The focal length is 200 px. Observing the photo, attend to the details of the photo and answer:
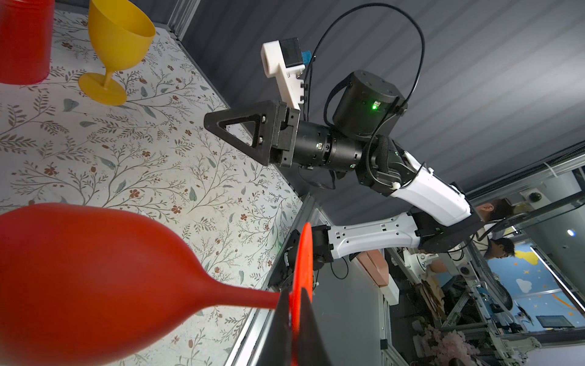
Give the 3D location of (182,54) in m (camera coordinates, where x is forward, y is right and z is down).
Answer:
(0.655, -0.354, -0.386)

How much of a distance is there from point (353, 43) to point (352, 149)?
44.8cm

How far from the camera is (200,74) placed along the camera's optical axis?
0.68 meters

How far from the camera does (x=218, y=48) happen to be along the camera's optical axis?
0.71 m

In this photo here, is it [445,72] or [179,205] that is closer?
[179,205]

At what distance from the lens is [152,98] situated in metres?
0.50

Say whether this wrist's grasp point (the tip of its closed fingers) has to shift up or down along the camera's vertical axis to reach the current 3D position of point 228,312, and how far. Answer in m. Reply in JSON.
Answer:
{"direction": "down", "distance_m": 0.185}

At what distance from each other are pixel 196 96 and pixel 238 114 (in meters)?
0.49

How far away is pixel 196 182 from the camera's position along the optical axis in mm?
482

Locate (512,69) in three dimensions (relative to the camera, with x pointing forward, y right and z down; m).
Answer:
(0.502, 0.538, -0.261)

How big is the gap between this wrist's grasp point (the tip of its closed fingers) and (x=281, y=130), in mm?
176

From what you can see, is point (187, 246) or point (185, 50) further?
point (185, 50)

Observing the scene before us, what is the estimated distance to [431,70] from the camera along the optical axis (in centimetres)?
55.2

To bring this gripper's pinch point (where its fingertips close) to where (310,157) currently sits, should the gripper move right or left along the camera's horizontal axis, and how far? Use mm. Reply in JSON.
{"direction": "right", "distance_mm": 25}

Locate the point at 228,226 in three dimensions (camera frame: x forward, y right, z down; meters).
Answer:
(0.489, -0.154, 0.096)

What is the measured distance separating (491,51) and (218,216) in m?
0.76

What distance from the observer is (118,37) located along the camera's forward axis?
1.072 feet

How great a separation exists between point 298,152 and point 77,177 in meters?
0.36

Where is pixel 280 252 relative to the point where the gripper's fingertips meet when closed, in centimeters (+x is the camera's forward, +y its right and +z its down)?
(48.0, -3.5, 13.0)

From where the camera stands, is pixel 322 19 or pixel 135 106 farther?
pixel 322 19

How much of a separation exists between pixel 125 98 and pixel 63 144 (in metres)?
0.16

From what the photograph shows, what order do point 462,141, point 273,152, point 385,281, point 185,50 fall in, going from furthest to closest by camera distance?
point 385,281 → point 185,50 → point 462,141 → point 273,152

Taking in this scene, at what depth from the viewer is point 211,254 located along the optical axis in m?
0.43

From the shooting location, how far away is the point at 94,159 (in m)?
0.36

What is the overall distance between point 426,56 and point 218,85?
2.219ft

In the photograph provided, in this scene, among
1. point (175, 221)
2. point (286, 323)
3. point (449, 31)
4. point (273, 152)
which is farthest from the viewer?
point (449, 31)

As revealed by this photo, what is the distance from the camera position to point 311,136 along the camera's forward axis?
0.27 m
